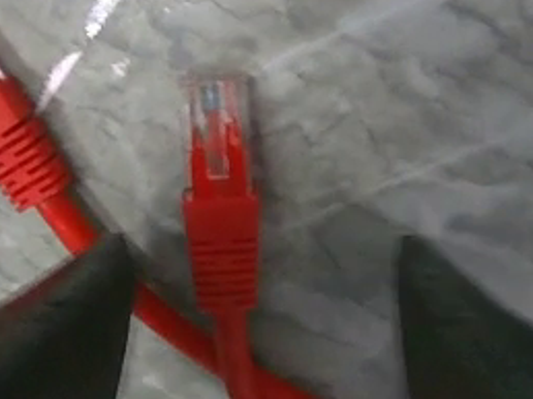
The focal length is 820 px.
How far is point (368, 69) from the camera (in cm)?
13.9
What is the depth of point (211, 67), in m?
0.143
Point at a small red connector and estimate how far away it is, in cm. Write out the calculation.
Pixel: (222, 209)
Endpoints: (221, 77), (221, 313)
Size in the image = 313 - 77 = 236 px
Real size ≈ 4.3 cm
Distance from the camera = focal length * real size / size in the image = 820 * 4.3 / 236 = 14.9 cm
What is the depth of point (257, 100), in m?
0.144
